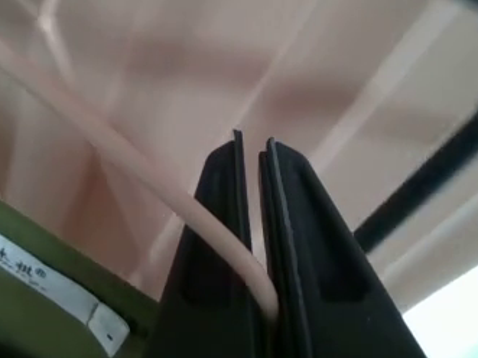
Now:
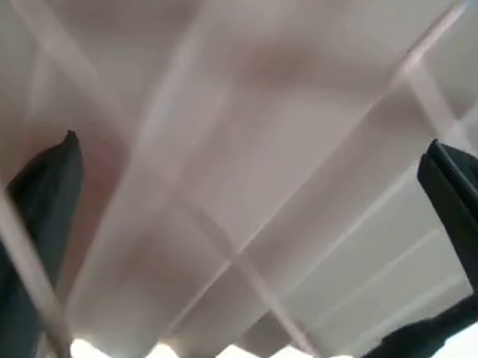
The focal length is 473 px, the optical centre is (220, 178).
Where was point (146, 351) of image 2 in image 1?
hidden
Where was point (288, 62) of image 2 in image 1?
[165, 51]
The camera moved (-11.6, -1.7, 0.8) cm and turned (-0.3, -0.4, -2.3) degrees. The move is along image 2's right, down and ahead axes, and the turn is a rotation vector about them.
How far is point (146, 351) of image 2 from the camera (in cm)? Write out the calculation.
In image 1: hidden, so can't triangulate
Estimated depth: about 99.2 cm
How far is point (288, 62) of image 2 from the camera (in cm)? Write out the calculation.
In image 1: (165, 51)
Lens distortion: small
Corrected for the turn = (165, 51) rotated by (0.3, 0.4, 2.3) degrees = (173, 46)
Parallax in x = 173 - 288 = -115 px
Pixels from centre = 173 - 220 = -47 px
Depth = (focal length * move right - pixels from centre * move ahead) / parallax = (473 * (-11.6) - (-47) * 0.8) / (-115) = (-5486.8 - (-37.6)) / (-115) = -5449.2 / (-115) = 47.4 cm
